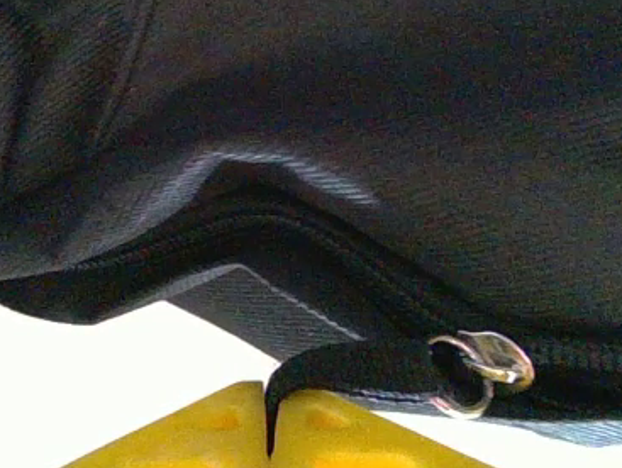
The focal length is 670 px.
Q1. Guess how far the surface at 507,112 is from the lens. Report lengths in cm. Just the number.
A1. 13.2

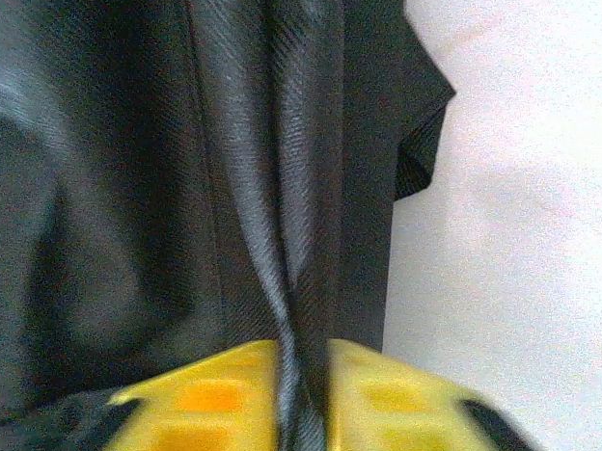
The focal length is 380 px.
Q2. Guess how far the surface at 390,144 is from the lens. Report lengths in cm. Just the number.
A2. 13.1

